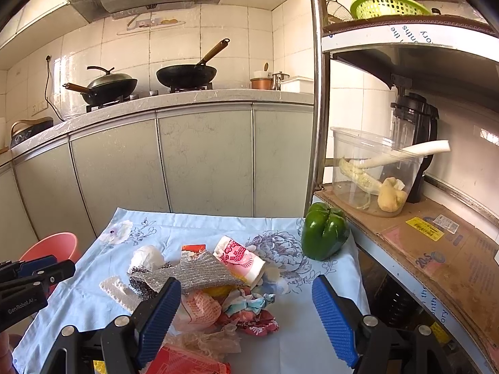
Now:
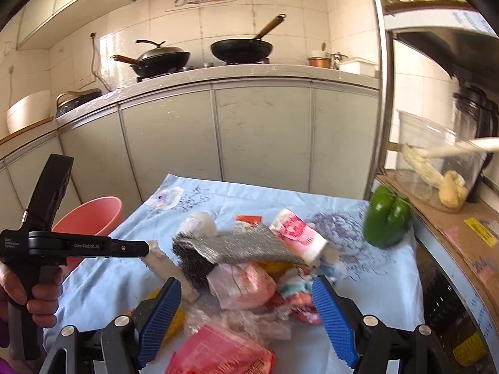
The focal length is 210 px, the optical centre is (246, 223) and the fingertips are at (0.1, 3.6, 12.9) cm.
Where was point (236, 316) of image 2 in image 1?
[190, 336]
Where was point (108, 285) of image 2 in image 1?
[74, 320]
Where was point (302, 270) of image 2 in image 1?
[244, 290]
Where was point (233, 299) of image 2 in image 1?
[184, 323]
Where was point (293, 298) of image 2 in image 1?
[237, 316]
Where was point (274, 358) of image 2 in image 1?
[229, 369]
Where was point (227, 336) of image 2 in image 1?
[184, 354]
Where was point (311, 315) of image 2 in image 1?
[257, 329]
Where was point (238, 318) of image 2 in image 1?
[191, 338]
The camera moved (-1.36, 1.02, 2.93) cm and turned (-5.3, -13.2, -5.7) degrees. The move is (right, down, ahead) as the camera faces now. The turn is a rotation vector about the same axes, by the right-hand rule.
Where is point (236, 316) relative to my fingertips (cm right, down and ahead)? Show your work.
Same point in image 1: (190, 336)
Lens distortion: too large to triangulate
Depth by eye ≈ 17.1 cm
Right of the camera ≈ -0.9 cm
Down from the camera ≈ 8.1 cm
From the fingertips = (right, down, depth) - fingertips = (-0.9, 8.1, 17.1) - (0.1, 3.6, 12.9) = (-1.0, 4.5, 4.2) cm
If I closed now, would that point be between the fingertips? no
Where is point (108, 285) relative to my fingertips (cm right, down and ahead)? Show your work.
Same point in image 1: (74, 320)
Lens distortion: too large to triangulate
Depth by eye ≈ 24.2 cm
Right of the camera ≈ -19.7 cm
Down from the camera ≈ 8.9 cm
From the fingertips = (right, down, depth) - fingertips = (-19.7, 8.9, 24.2) - (0.1, 3.6, 12.9) = (-19.8, 5.3, 11.3) cm
If I closed now, would that point be between the fingertips? no
